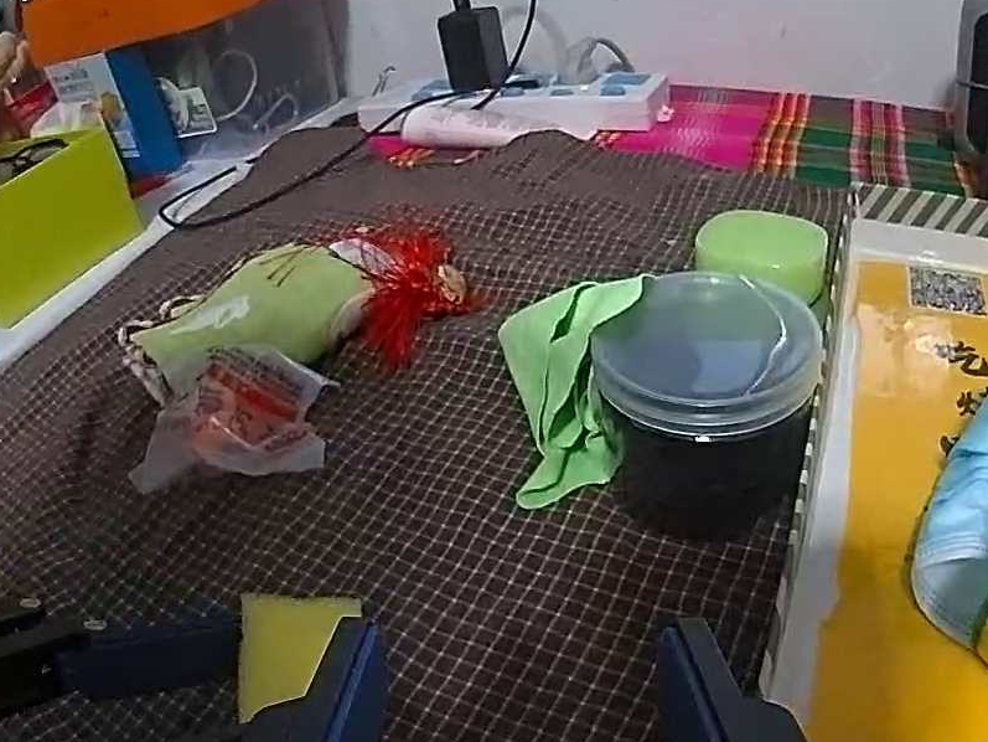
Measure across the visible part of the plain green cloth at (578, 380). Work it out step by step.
True span ≈ 7.3 cm
Edge pixels: (569, 288), (590, 485)
Apparent span = √((590 - 569)² + (485 - 288)²) = 198 px
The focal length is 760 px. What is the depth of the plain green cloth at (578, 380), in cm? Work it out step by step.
Distance = focal length · true span / apparent span = 760 · 7.3 / 198 = 28.0 cm
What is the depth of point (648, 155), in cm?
45.1
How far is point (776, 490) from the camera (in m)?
0.227
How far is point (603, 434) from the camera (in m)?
0.259
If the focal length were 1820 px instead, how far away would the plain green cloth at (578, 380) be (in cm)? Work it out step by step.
Distance = focal length · true span / apparent span = 1820 · 7.3 / 198 = 67.1 cm
